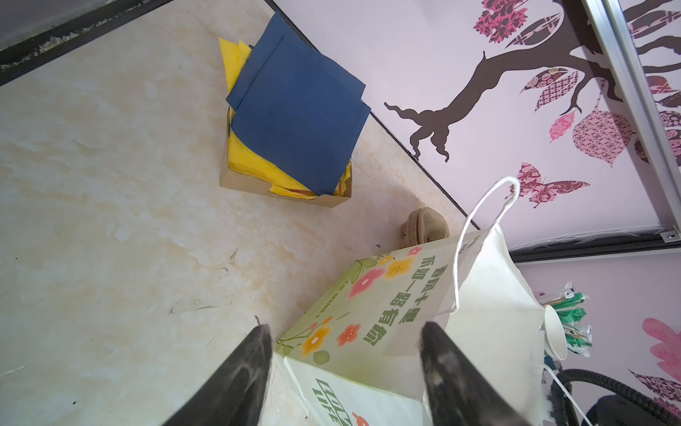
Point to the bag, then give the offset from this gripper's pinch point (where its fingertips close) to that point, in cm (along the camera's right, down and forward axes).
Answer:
[386, 325], offset (4.1, 5.8, 13.2)

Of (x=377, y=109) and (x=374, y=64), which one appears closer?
(x=374, y=64)

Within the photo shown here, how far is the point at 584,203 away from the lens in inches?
26.84

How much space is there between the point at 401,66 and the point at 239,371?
625mm

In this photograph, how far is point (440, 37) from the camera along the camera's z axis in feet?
1.63

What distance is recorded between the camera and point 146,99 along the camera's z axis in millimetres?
325

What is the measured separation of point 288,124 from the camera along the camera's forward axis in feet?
1.28

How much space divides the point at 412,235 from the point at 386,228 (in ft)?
0.21

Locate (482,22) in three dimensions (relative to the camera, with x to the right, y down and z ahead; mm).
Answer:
(267, -326, 460)

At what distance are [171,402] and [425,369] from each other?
1.041 feet

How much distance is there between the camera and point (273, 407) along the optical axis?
320 mm

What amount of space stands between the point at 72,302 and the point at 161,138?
197 mm

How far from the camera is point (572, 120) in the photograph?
535mm

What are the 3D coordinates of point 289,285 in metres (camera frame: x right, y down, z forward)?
(-0.086, 0.122, 0.377)

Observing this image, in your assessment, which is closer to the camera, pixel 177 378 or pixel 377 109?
pixel 177 378

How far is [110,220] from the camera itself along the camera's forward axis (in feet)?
0.89

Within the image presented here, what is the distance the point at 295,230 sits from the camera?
0.41m
